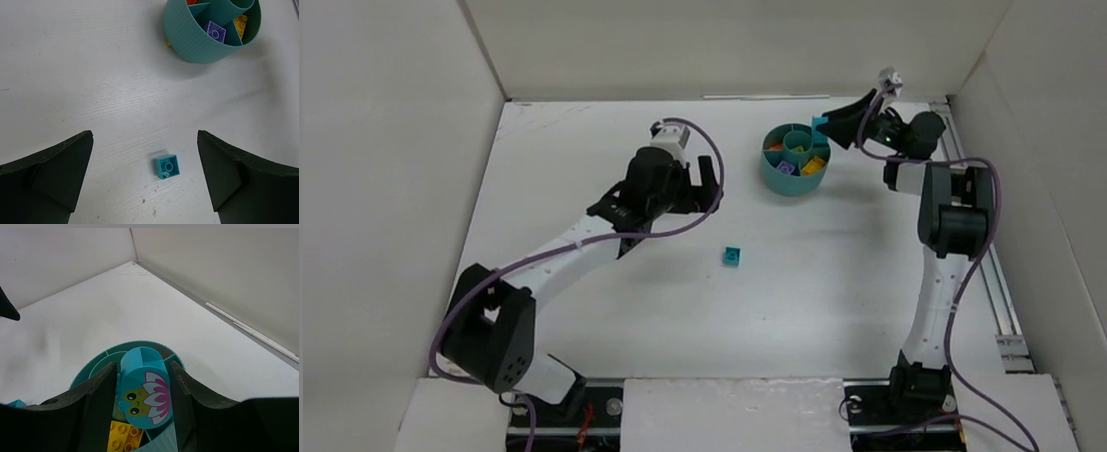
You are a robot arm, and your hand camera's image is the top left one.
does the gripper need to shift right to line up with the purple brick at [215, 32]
Yes.
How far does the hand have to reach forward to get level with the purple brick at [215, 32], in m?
Roughly 0.193 m ahead of the tips.
